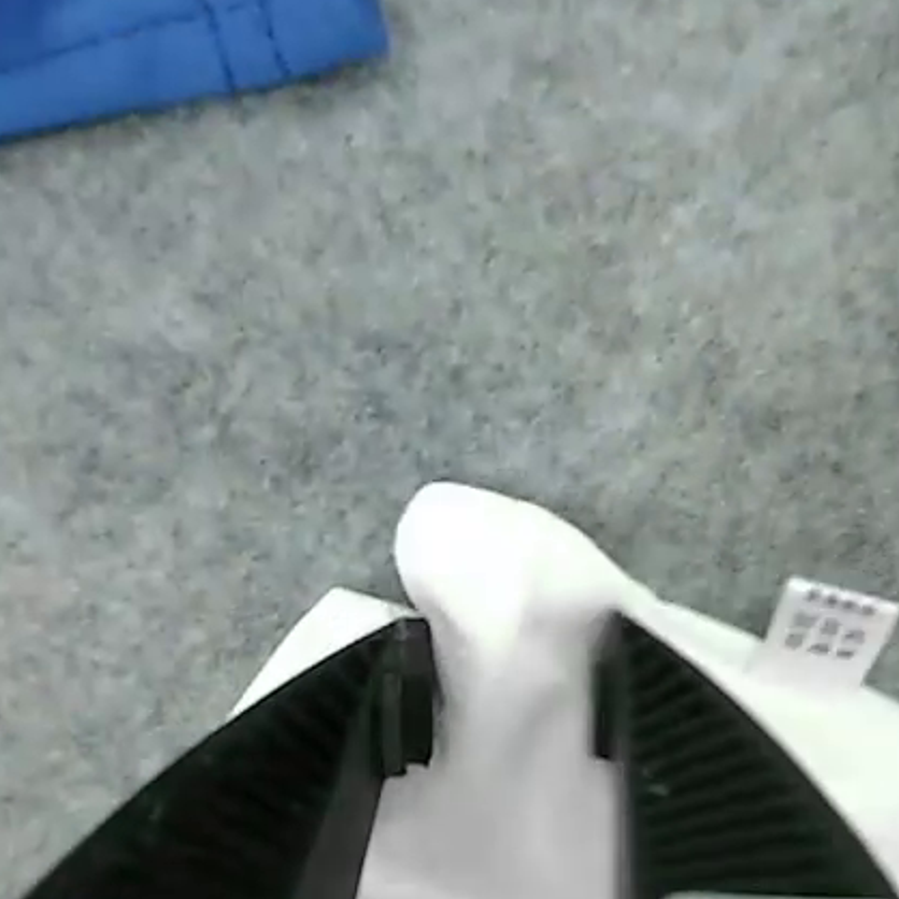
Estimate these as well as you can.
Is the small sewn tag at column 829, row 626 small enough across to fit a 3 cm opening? yes
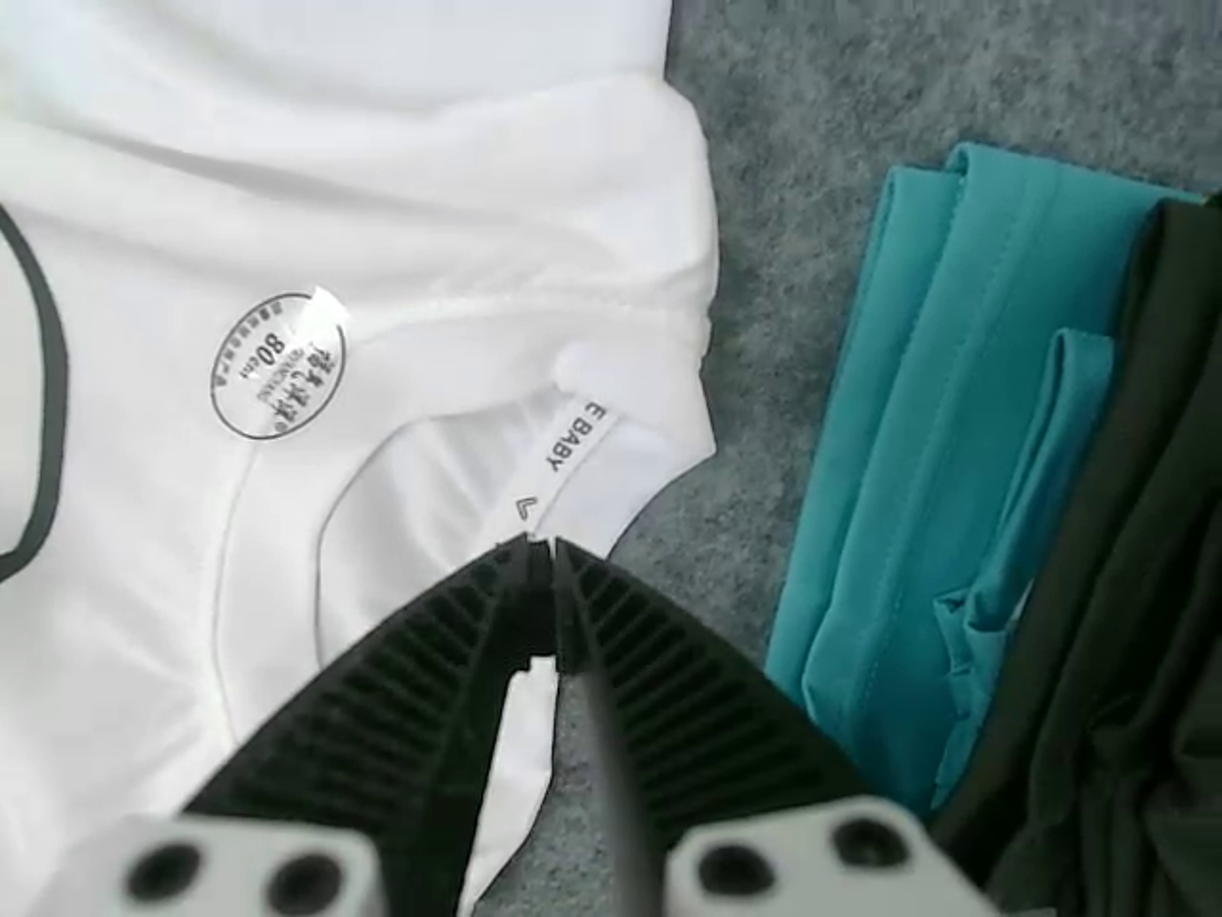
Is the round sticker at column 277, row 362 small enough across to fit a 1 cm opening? no
